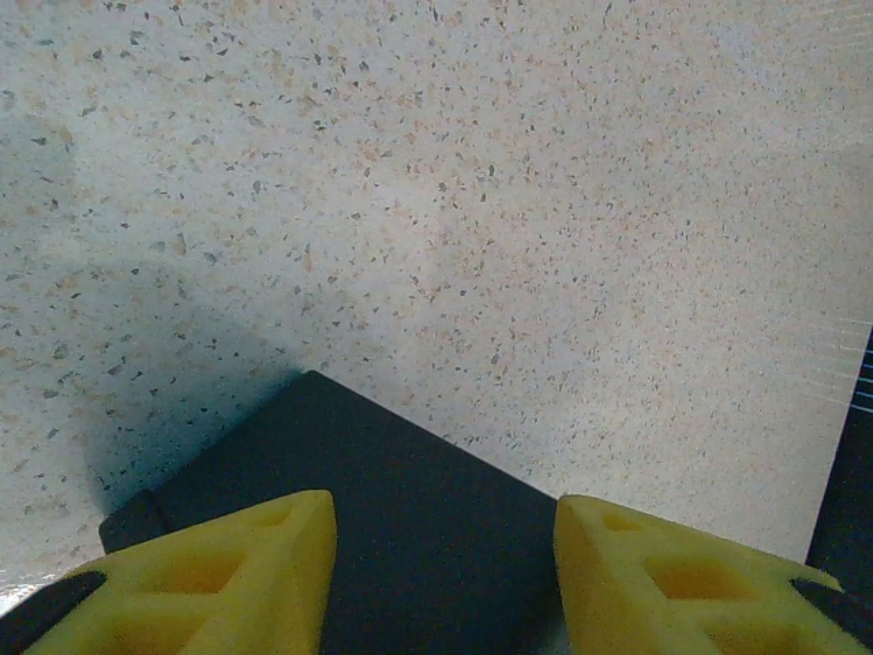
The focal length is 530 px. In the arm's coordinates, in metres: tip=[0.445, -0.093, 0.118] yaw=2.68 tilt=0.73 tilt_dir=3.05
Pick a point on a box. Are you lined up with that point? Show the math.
Box: pixel (383, 466)
Where the gripper would land if it went straight down: (238, 375)
Offset right in the picture ≈ 0.016 m
Offset up in the picture ≈ -0.011 m
Picture right, in the arm's axes = (cos(yaw), sin(yaw)) = (cos(2.68), sin(2.68)) = (-0.895, 0.445)
Picture up, in the arm's axes = (-sin(yaw), cos(yaw)) = (-0.445, -0.895)
Move = offset right × picture right + offset up × picture up = 0.016 × (-0.895, 0.445) + (-0.011) × (-0.445, -0.895) = (-0.009, 0.017) m
New position = tip + move = (0.445, -0.093) + (-0.009, 0.017) = (0.436, -0.076) m
Distance to move = √((-0.009)² + 0.017²) = 0.019 m
Lined up (within 0.02 m)? 0.019 < 0.02, so yes
